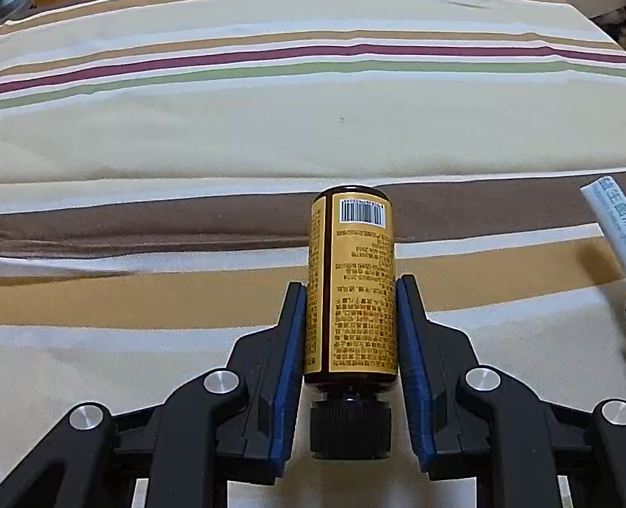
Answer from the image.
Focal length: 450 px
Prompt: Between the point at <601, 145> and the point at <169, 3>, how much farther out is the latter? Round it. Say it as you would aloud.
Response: Ten centimetres

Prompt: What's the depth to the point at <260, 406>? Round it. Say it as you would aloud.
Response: Eight centimetres

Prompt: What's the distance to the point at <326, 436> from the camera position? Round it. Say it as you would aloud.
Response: Ten centimetres

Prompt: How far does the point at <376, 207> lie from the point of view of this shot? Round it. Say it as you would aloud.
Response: Twelve centimetres

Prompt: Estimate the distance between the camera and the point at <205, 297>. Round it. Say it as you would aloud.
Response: Sixteen centimetres

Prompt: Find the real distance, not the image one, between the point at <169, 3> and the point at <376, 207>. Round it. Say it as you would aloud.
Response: Twenty-nine centimetres

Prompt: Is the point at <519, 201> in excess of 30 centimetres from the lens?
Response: No

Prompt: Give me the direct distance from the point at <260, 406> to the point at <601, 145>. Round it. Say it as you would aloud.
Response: Twenty-two centimetres

